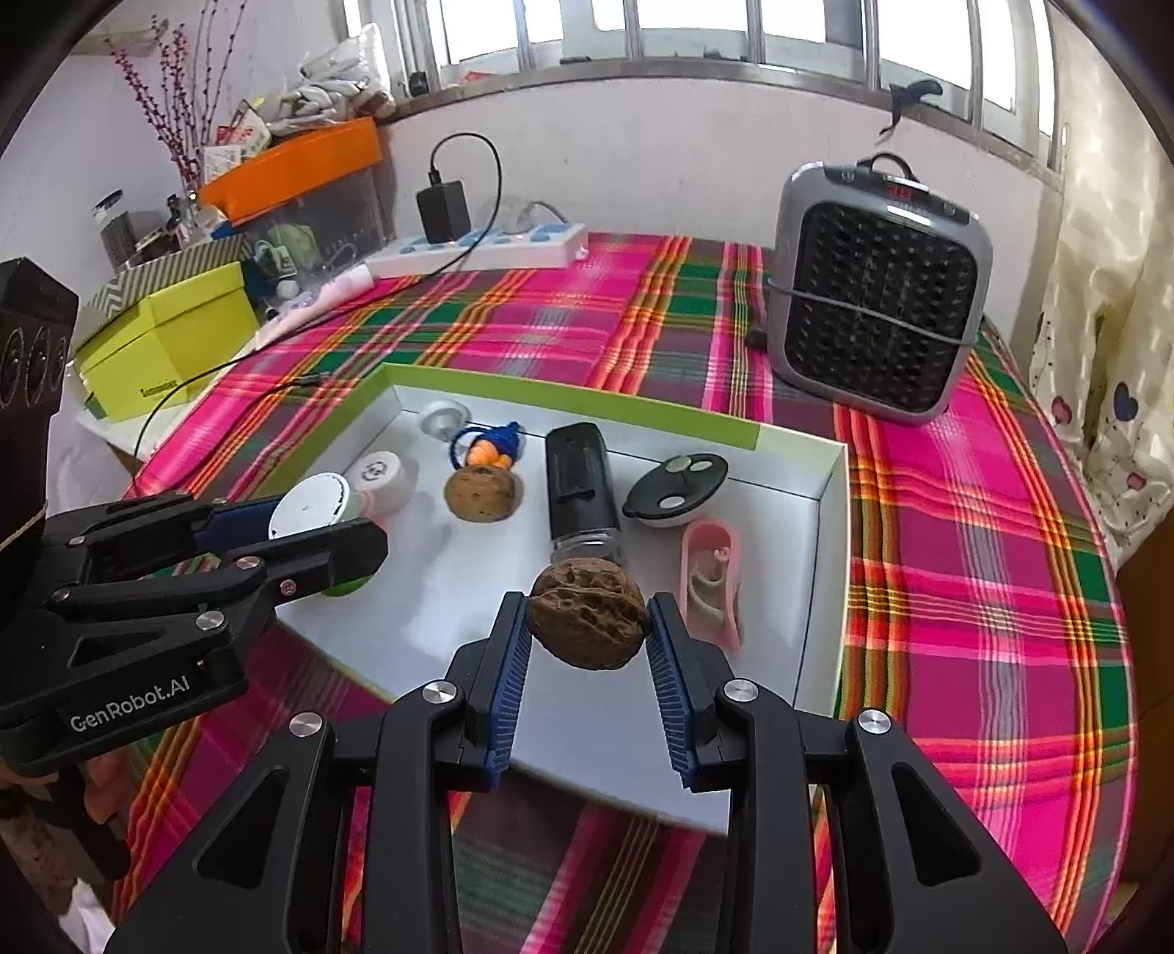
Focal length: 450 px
Sweeping your gaze from the left side of the picture, which of the brown walnut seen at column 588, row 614 or the grey heater would you notice earlier? Return JSON.

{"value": "the brown walnut"}

A curtain drawn sideways across the camera's view hides the brown walnut sooner than the grey heater. Was it drawn from the right or left? Return JSON.

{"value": "left"}

Does `assert z(the pink clip) >= z(the brown walnut)` pass, with z the distance along the camera's optical axis? Return JSON.

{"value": "yes"}

